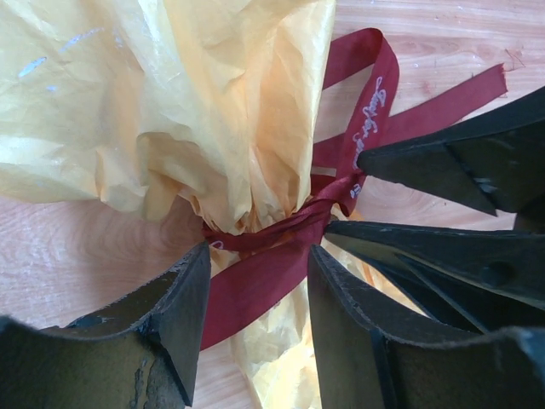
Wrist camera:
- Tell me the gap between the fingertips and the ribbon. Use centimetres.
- 1.7 cm
